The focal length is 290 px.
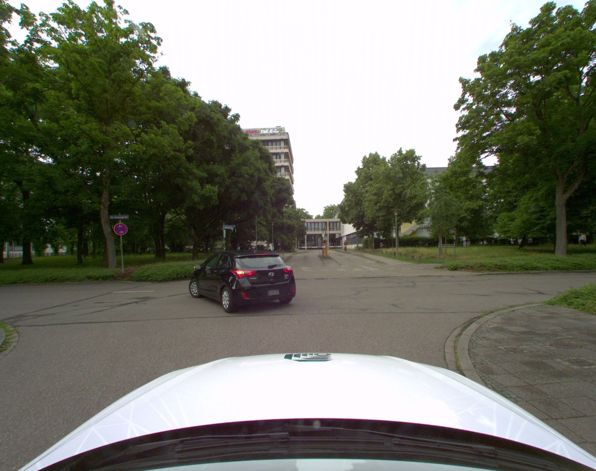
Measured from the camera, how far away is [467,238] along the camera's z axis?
51.1 m

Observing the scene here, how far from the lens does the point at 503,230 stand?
25266mm

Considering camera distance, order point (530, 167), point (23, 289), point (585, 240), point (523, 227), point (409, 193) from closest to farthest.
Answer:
point (23, 289), point (530, 167), point (523, 227), point (409, 193), point (585, 240)

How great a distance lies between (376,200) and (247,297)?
99.4 feet

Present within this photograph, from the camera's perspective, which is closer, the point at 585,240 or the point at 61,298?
the point at 61,298

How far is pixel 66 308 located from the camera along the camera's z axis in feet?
26.5

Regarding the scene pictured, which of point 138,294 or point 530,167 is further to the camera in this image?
point 530,167

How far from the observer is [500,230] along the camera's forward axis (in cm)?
2635

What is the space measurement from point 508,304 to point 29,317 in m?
12.0

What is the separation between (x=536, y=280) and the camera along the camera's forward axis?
10914mm

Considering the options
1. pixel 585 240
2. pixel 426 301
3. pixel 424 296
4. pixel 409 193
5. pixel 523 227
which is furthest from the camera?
pixel 585 240

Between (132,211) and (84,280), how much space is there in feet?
23.3

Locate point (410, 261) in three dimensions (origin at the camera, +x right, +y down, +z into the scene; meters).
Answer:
(8.37, 1.89, 21.03)

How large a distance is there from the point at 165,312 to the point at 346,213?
3652cm

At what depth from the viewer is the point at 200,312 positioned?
22.8 ft

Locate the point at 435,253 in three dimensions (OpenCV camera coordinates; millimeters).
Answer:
(11947, 1550, 24433)

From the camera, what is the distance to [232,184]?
19722 millimetres

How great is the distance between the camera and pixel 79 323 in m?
6.32

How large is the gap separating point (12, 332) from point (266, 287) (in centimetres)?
517

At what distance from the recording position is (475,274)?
14246 millimetres

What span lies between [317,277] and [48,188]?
44.9 feet

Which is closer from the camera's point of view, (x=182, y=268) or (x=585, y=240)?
(x=182, y=268)

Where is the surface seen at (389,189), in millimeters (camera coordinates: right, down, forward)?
(10409, -5193, 32488)
